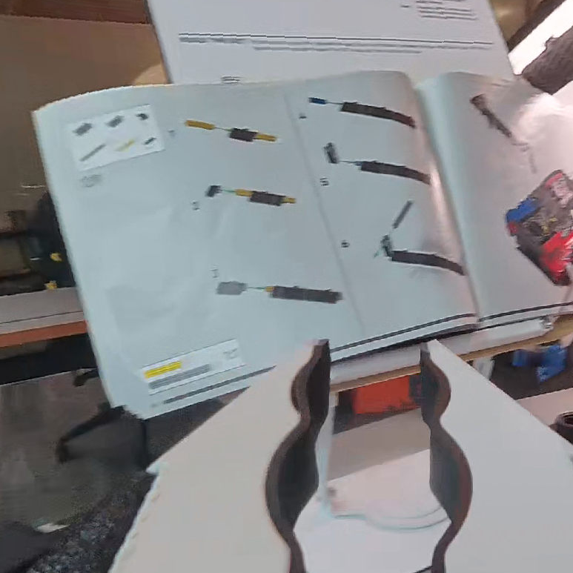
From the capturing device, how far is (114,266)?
1.312 feet

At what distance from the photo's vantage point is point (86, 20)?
3880mm

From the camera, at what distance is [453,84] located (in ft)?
1.555

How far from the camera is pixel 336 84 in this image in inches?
17.81

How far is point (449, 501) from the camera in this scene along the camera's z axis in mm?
97

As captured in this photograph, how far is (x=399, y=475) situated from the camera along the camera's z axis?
0.544 metres

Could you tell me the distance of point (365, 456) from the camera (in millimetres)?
609

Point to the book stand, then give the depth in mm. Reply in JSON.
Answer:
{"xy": [357, 539], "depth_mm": 453}

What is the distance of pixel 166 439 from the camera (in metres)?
2.528

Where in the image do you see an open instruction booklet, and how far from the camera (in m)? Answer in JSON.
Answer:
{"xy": [296, 224], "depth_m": 0.412}
